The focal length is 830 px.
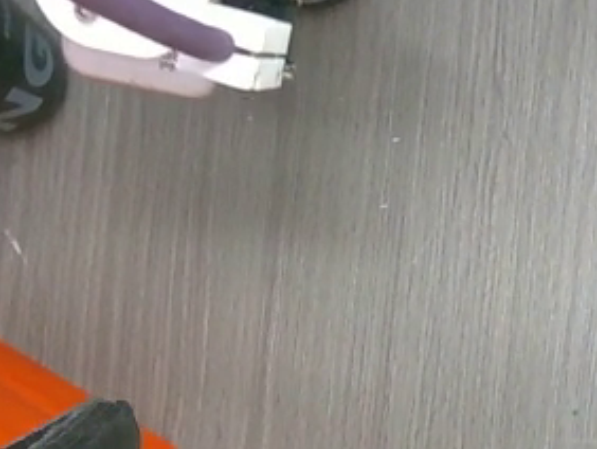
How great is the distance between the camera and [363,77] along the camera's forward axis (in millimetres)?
444

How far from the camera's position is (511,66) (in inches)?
16.80

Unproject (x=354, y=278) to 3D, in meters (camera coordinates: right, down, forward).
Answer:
(0.030, 0.028, 0.431)

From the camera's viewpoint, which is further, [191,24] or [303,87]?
[303,87]

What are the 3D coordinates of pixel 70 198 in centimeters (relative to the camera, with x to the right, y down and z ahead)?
(-12.2, -1.3, 47.2)

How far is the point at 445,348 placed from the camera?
16.35 inches

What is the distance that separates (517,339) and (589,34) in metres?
0.16

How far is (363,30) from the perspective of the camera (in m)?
0.45

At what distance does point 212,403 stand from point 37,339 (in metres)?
0.10

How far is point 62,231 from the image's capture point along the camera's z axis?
471 millimetres

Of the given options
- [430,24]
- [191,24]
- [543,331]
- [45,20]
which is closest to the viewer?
[191,24]

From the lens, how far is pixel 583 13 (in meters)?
0.42

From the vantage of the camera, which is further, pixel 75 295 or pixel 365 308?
pixel 75 295

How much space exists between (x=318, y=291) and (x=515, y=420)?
12.1 centimetres

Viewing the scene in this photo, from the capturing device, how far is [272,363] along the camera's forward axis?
435 millimetres

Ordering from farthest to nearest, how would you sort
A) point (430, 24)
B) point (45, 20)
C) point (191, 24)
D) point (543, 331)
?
point (45, 20)
point (430, 24)
point (543, 331)
point (191, 24)

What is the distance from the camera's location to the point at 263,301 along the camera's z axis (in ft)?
1.44

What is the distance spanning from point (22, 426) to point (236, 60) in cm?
22.0

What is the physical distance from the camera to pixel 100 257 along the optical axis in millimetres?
464

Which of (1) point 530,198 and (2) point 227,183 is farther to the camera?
(2) point 227,183

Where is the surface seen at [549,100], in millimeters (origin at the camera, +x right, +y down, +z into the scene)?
(128, -63, 420)

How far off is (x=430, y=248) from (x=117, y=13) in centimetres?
26.2

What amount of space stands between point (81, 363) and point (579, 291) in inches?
10.47
